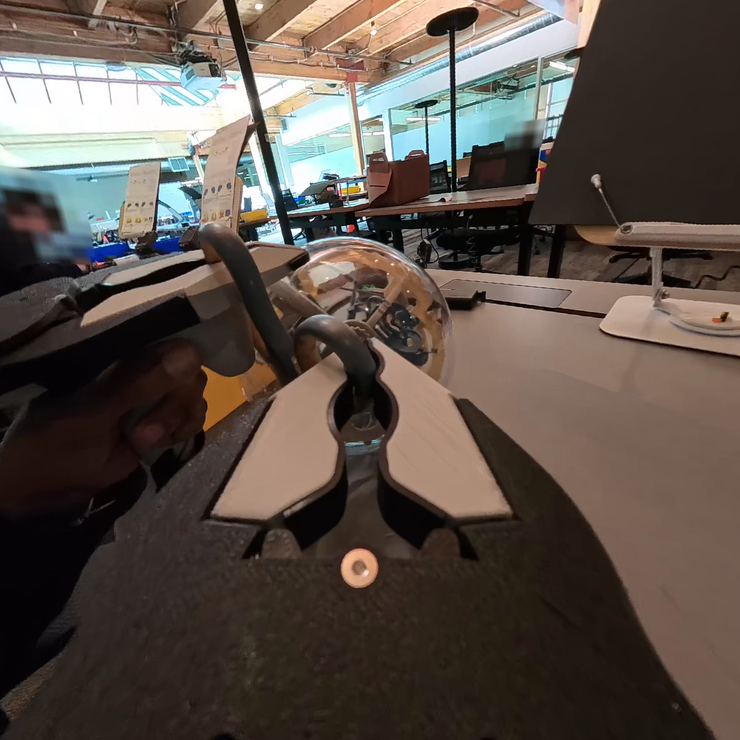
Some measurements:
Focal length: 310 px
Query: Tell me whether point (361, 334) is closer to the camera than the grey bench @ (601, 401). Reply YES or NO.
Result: YES
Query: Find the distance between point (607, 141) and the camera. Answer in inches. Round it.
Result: 16 inches
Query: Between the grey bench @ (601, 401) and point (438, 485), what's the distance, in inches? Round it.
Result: 14 inches
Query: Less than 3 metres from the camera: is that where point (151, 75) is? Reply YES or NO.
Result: NO
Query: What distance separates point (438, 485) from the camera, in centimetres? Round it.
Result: 7 centimetres
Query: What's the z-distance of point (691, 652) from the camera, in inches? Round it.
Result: 7 inches
